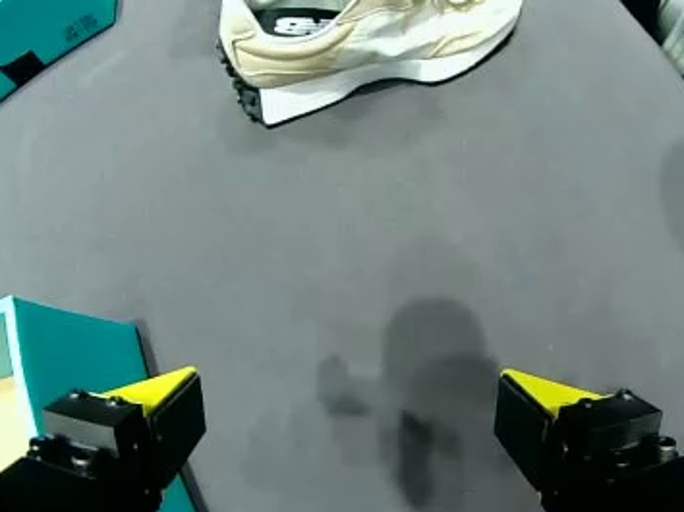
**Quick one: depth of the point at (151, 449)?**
~7.3 centimetres

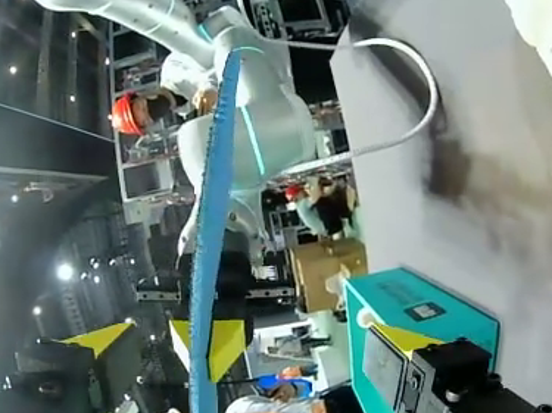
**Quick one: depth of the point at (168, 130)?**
~228.3 centimetres

